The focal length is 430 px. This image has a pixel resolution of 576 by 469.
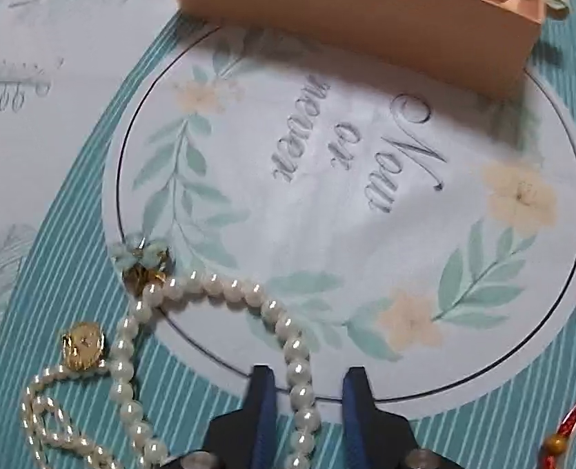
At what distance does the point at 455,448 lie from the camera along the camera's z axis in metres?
0.12

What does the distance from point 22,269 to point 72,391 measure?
58mm

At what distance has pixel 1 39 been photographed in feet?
0.76

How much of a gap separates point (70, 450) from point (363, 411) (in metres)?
0.11

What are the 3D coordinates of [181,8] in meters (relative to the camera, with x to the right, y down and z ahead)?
(-0.058, -0.123, 0.201)

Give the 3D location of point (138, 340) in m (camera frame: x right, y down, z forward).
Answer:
(-0.052, 0.036, 0.139)

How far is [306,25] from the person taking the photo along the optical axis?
17.9cm

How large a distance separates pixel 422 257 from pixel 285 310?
50 millimetres

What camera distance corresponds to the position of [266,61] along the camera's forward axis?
183mm

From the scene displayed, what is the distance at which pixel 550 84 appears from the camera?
16.8 cm

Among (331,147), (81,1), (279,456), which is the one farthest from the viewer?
(81,1)

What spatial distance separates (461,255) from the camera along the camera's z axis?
140 mm

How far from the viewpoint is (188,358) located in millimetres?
134

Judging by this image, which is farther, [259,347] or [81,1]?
[81,1]

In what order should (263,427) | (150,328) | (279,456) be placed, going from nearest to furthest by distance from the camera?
1. (263,427)
2. (279,456)
3. (150,328)

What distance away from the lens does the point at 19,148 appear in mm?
182

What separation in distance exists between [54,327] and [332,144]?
129 millimetres

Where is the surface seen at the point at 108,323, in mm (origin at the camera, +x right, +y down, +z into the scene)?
(-65, 31, 141)

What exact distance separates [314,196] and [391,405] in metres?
0.08

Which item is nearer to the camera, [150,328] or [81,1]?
[150,328]

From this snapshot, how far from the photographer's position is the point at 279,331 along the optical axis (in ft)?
0.44

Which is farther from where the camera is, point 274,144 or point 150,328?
point 274,144

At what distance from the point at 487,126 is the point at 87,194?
169 millimetres
